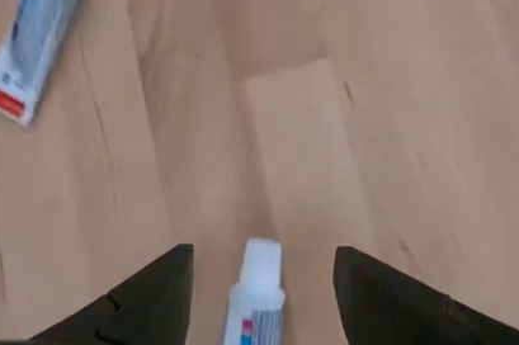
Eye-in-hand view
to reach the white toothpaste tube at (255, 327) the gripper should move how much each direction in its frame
Relative to the jaws and in their own frame, the white toothpaste tube at (255, 327) is 0.1 inches left, 2.2 inches down and 1.7 inches forward.

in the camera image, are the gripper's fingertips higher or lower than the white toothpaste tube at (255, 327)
In the camera image, the gripper's fingertips appear higher than the white toothpaste tube at (255, 327).

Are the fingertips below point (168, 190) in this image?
Yes.

